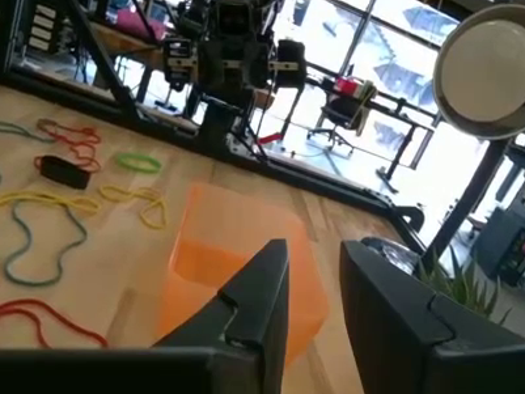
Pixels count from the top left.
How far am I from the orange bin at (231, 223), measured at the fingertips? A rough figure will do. 37 cm
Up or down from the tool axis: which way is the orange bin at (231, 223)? down
